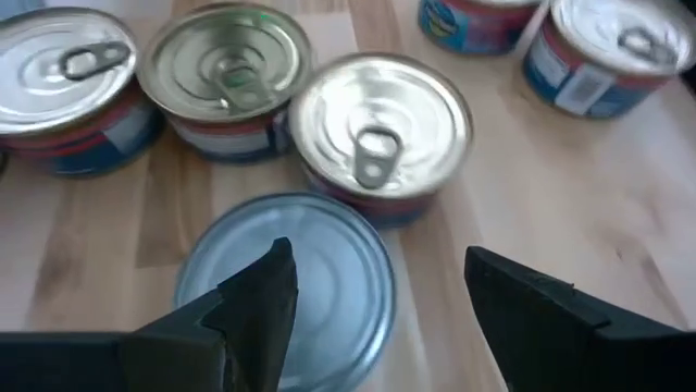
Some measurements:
what depth is pixel (545, 281) at
Report lengths in inches. Format: JSON
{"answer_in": 3.1}
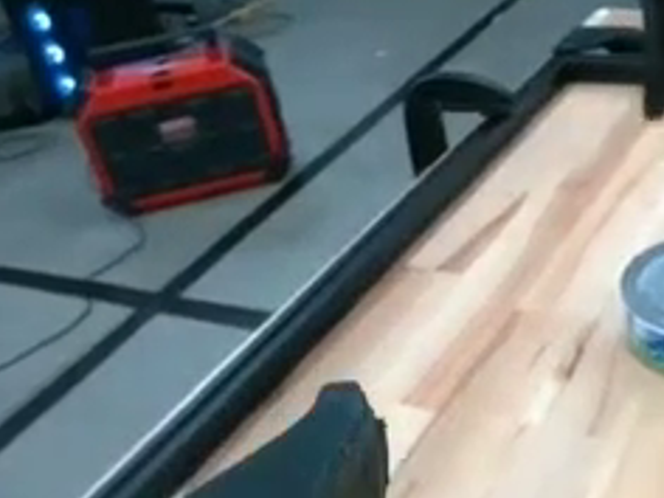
what depth is pixel (21, 465) at
Report lengths in inches. Format: JSON
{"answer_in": 76.3}
